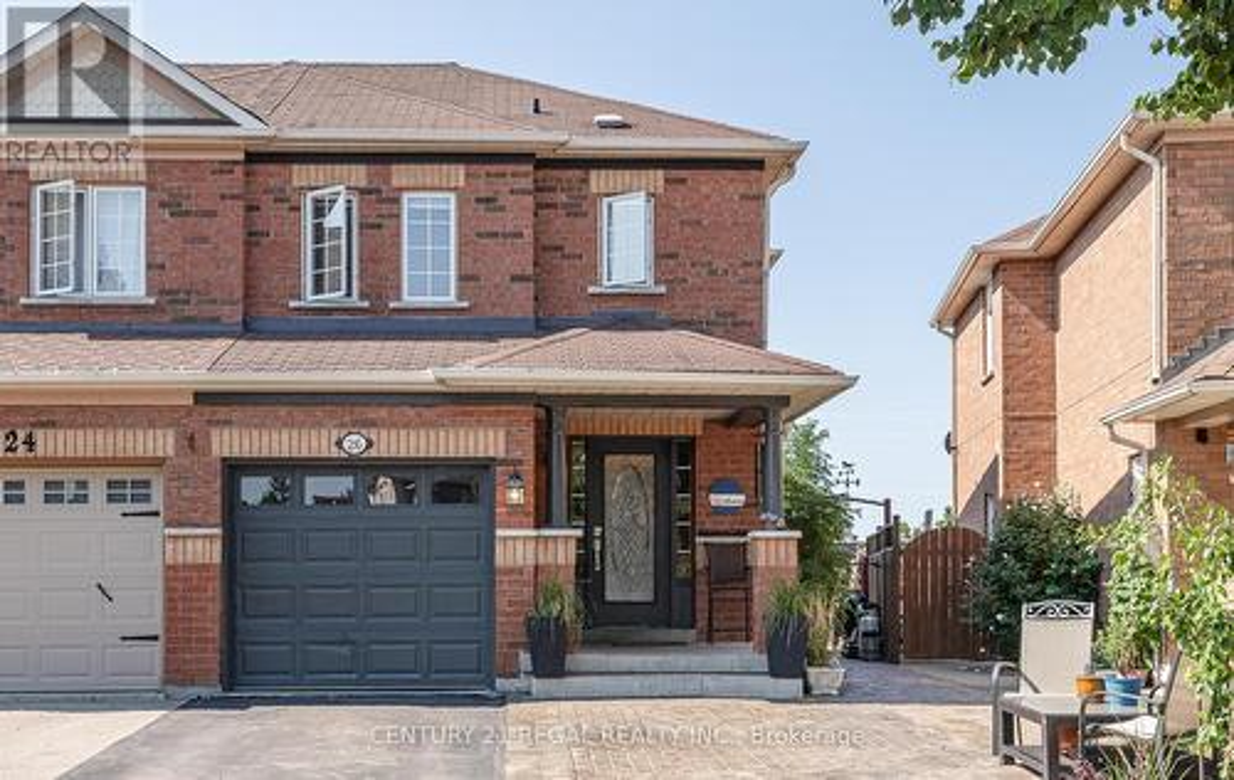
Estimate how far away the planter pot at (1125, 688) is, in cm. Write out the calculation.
Edges: (1104, 689), (1142, 689)
True size ≈ 25.0 cm
Size in the image = 1142 - 1104 = 38 px
Focal length ≈ 1700 px
Depth = focal length × true size / size in the image = 1700 × 25.0 / 38 = 1118.4 cm
